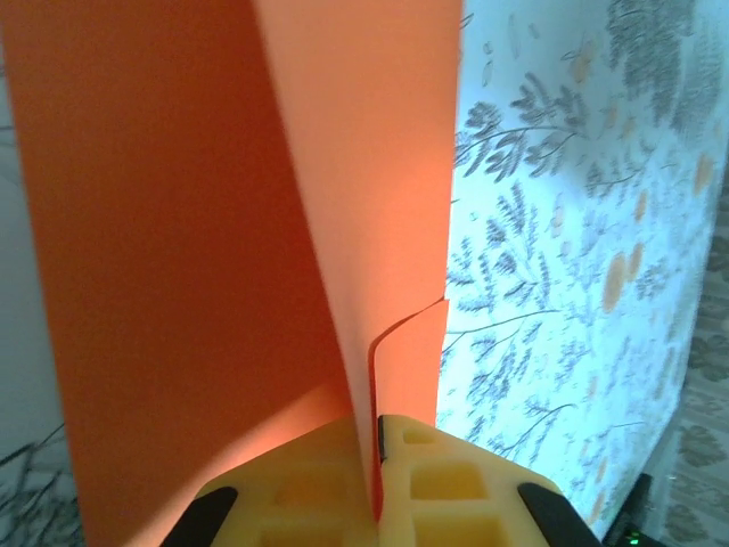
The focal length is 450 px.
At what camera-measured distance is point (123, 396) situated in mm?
75

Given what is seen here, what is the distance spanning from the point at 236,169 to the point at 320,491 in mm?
57

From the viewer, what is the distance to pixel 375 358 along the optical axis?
4.71 inches

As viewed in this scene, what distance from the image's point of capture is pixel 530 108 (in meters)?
0.157

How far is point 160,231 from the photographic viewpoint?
74 mm

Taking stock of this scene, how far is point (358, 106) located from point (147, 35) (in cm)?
4.5

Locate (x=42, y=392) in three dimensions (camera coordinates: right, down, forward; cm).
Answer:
(-5.0, 1.8, 6.7)

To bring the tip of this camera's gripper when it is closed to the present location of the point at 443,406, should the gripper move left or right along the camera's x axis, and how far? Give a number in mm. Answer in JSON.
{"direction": "right", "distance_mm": 24}

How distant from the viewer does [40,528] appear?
71 millimetres

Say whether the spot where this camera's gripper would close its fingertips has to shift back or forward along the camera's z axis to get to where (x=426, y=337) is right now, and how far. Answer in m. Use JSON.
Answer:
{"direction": "forward", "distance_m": 0.043}

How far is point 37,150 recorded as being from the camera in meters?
0.061

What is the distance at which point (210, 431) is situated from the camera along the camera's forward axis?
0.288ft

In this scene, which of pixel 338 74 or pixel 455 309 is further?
pixel 455 309

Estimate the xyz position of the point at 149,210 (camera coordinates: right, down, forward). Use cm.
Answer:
(-3.6, -1.0, 7.2)

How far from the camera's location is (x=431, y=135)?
12.0 cm

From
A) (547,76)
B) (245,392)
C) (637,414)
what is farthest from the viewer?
(637,414)

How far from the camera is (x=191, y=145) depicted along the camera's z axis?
75mm

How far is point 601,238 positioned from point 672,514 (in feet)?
2.155

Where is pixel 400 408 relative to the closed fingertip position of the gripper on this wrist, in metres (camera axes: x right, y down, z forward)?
(0.008, 0.006, 0.039)

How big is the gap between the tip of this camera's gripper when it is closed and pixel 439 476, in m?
0.025

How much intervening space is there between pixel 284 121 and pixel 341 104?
16 mm

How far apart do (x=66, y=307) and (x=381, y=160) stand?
2.83 inches

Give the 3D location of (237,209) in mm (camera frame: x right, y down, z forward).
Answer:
(-24, -12, 83)

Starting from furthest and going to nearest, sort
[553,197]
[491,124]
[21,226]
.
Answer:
[553,197], [491,124], [21,226]

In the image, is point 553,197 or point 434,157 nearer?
point 434,157

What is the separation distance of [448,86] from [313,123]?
0.049 meters

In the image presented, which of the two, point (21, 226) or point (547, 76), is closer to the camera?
point (21, 226)
